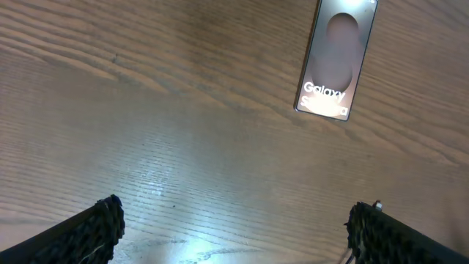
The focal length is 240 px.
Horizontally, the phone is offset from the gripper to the right.
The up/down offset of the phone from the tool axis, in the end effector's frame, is two centimetres up.
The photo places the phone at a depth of thirty-one centimetres.
